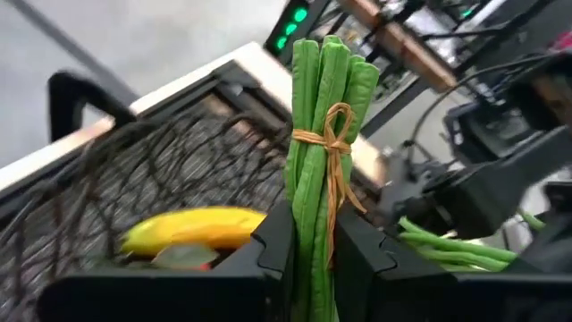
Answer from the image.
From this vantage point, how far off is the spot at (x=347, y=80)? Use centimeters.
Approximately 9.5 cm.
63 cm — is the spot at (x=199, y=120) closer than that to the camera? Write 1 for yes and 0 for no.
1
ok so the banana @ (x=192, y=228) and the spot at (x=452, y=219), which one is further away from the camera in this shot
The spot at (x=452, y=219).
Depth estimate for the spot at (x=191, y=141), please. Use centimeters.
Approximately 31.7 cm.
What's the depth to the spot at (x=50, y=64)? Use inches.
Approximately 48.0 in.
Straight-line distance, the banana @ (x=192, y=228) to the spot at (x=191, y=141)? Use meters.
Approximately 0.114 m.
